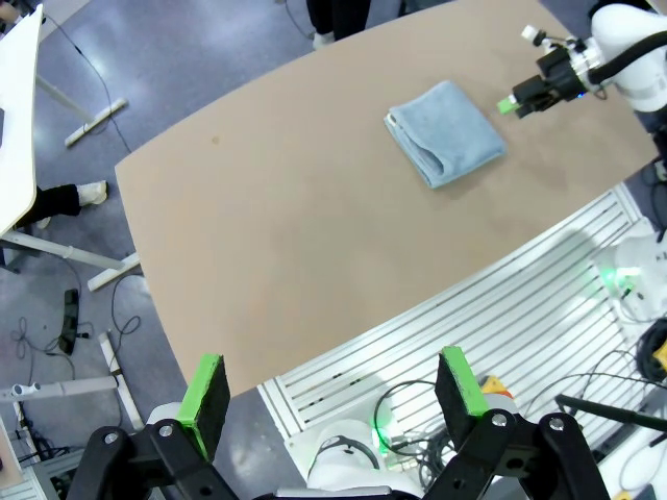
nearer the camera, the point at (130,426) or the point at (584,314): point at (584,314)
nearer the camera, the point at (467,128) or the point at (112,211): point at (467,128)
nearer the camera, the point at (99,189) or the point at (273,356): point at (273,356)
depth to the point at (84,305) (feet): 5.6
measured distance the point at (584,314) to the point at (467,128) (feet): 1.7
